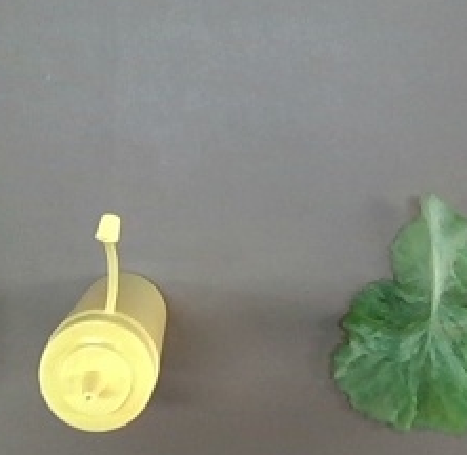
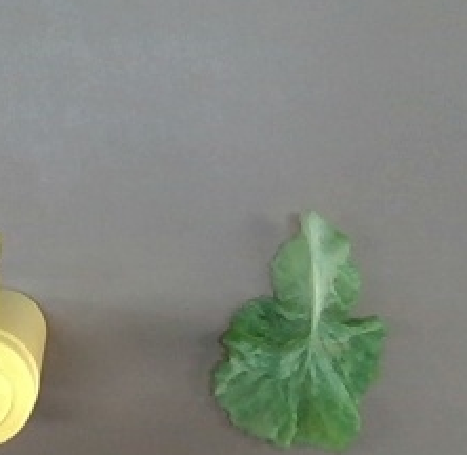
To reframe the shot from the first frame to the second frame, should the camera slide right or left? right
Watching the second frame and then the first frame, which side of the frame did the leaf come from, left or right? left
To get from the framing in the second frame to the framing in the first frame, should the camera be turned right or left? left
